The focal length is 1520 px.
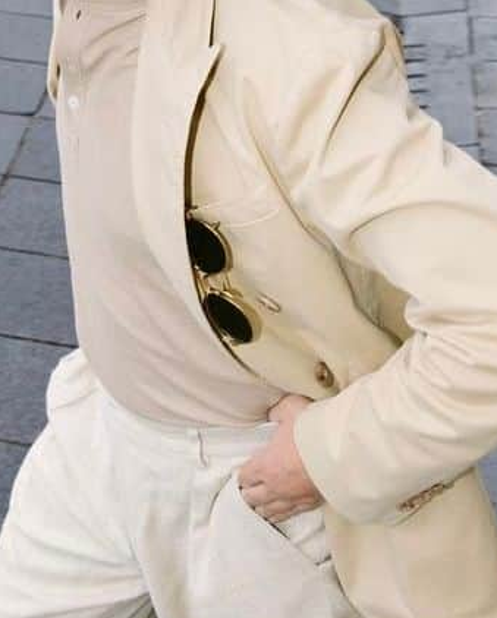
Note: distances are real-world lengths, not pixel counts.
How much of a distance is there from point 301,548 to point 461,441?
417 mm

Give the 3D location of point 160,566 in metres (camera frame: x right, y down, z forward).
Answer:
(-0.12, 0.34, 2.07)

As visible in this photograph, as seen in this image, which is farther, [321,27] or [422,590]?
[422,590]

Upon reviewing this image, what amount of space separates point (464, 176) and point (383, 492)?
39cm

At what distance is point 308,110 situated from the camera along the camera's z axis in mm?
1597

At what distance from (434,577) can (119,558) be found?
1.50ft

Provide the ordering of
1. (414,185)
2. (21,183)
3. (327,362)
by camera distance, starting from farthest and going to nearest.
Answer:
(21,183)
(327,362)
(414,185)

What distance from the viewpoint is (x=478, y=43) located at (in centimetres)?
541

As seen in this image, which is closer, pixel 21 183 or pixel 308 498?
pixel 308 498

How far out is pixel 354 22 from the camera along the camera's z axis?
1.63 metres

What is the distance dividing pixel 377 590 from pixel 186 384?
35 cm

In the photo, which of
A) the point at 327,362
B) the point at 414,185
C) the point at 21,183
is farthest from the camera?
the point at 21,183

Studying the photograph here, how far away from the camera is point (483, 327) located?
1.58 meters

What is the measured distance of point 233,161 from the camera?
1.69m

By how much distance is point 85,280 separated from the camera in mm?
2043

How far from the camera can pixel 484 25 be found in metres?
5.53

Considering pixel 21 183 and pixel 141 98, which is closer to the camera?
pixel 141 98

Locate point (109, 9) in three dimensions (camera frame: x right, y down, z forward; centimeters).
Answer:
(-17, -37, 187)

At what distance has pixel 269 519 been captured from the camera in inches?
76.9

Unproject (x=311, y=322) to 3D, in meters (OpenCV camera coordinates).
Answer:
(0.07, 0.02, 1.81)

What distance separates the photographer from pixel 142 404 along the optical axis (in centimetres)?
203

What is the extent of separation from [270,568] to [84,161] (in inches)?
22.5

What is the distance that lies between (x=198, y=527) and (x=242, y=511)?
0.29 ft
